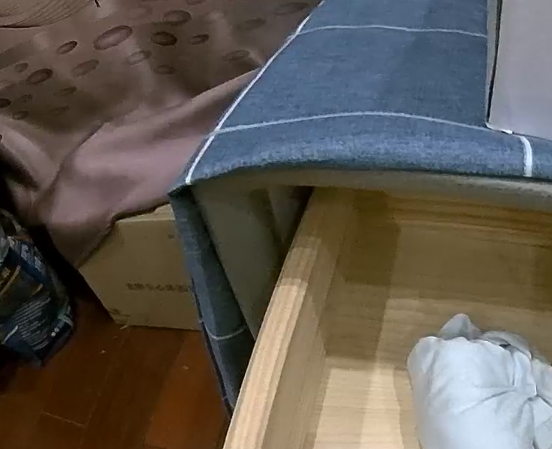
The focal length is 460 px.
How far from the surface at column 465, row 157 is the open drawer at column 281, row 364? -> 0.112 m
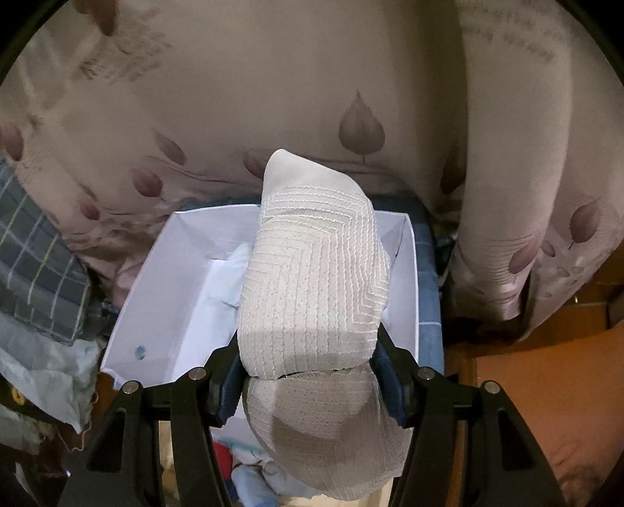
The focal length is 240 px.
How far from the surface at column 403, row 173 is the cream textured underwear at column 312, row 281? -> 0.264 m
